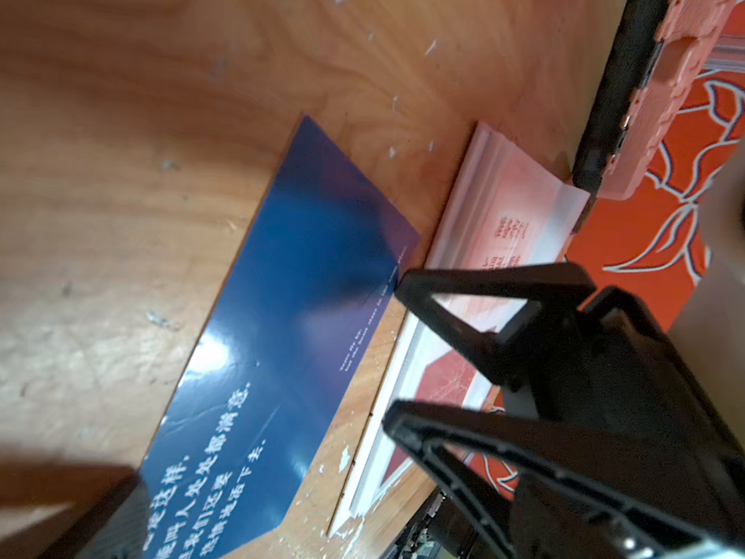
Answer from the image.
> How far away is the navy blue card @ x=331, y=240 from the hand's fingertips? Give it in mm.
67 mm.
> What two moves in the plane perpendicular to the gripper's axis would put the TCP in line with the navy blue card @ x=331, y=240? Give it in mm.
1 mm right and 48 mm up.
